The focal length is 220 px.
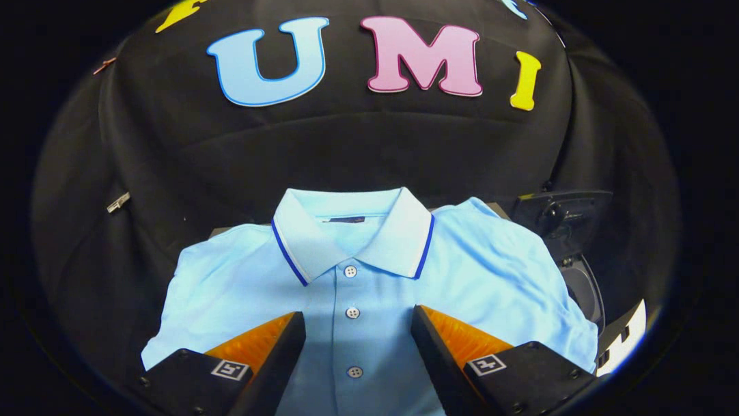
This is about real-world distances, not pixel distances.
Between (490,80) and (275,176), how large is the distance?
31.16 inches

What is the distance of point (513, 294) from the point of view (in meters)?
0.143

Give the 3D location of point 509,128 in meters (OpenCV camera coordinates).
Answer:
(0.523, -0.352, 0.663)

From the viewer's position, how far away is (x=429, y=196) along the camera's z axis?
31.20 inches

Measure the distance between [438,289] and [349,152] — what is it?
0.560 metres

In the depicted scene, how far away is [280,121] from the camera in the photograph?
21.04 inches

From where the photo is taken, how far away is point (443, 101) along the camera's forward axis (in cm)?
58.3

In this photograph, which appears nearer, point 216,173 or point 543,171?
point 216,173

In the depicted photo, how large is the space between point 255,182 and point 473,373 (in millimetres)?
719

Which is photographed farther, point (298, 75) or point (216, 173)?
point (216, 173)

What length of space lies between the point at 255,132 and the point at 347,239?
0.523 metres

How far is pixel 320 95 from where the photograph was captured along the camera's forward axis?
51.6cm

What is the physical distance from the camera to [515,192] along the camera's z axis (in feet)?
2.822

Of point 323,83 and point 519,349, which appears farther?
point 323,83

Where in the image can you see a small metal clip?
(118,203)

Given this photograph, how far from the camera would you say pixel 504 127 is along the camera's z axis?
2.163ft

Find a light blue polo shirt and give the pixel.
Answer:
[353, 291]

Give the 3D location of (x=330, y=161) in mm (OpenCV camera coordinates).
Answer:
(-113, -160, 646)

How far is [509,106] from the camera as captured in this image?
1.996 ft
